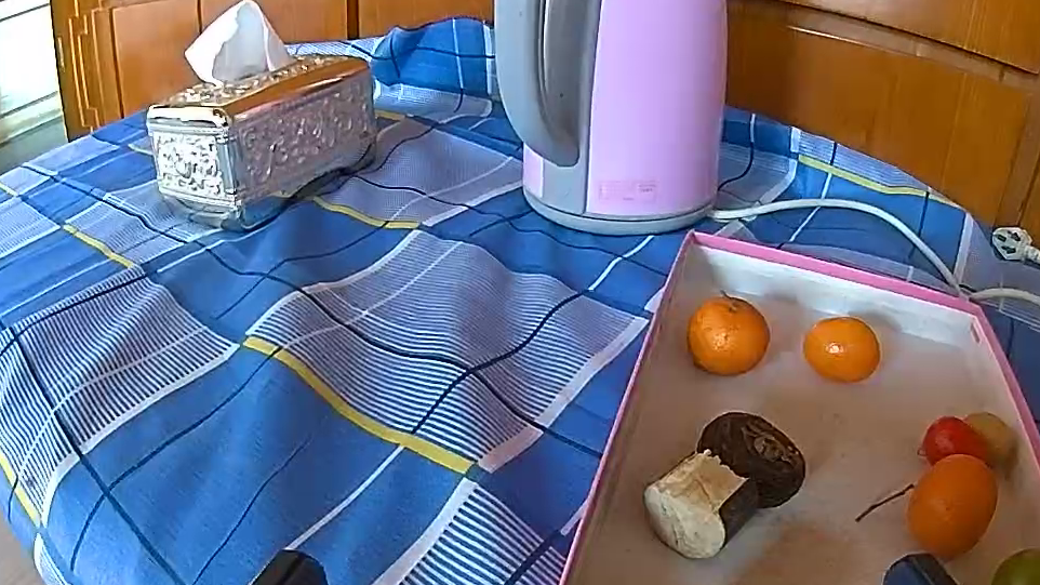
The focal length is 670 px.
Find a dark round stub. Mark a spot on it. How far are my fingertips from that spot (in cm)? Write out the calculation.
Where the fingertips would meet: at (601, 533), depth ≈ 13.1 cm
Dark round stub: at (737, 438), depth ≈ 24.7 cm
Forward = object depth − fingertip depth = 24.7 − 13.1 = 11.6 cm
Right of the fingertips ≈ 5.1 cm
Down from the fingertips ≈ -0.5 cm
Straight-line distance = √(forward² + right² + down²) = √(11.6² + 5.1² + (-0.5)²) = 12.7 cm
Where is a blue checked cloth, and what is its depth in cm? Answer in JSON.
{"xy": [383, 384], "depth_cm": 29.9}
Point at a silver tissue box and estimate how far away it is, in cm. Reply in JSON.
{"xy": [232, 150], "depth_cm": 40.0}
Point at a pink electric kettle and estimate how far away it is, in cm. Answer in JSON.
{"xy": [611, 13], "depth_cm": 35.9}
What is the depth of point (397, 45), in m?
0.68
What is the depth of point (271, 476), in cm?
23.8
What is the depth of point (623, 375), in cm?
31.3
